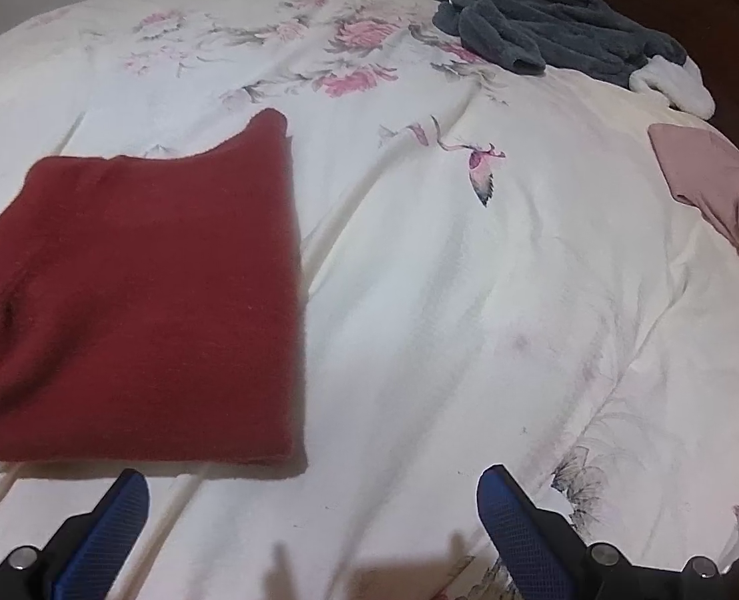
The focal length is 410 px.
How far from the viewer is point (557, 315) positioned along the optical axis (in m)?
0.315

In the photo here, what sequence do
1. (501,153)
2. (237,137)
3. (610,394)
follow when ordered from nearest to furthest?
(610,394) → (237,137) → (501,153)

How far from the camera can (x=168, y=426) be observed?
0.196 m

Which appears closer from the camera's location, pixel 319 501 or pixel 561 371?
pixel 319 501

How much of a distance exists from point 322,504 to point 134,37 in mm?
985

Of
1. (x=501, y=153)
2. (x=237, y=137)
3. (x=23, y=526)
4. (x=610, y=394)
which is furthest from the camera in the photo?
(x=501, y=153)

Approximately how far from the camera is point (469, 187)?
0.385 metres

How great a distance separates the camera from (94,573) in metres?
0.060

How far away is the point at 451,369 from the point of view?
27.8 centimetres

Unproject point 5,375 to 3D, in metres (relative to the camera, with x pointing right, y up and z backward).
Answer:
(-0.221, -0.039, -0.173)

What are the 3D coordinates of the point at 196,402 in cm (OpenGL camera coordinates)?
(-9.3, -5.5, -20.2)

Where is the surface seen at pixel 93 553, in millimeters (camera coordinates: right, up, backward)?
(-60, -55, -62)

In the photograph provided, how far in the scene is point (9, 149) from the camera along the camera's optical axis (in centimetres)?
40.5

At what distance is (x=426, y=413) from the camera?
0.849 ft

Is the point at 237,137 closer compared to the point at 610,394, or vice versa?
the point at 610,394

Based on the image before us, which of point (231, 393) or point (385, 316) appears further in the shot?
point (385, 316)

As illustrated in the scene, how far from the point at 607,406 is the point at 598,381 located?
2.2 centimetres

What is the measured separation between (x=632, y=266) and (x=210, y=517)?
44.4 cm

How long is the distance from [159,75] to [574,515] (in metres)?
0.780

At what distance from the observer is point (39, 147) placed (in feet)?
1.345

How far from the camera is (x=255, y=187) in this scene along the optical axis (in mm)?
284

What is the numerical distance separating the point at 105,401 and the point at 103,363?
2.3 cm

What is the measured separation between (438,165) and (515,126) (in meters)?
0.182
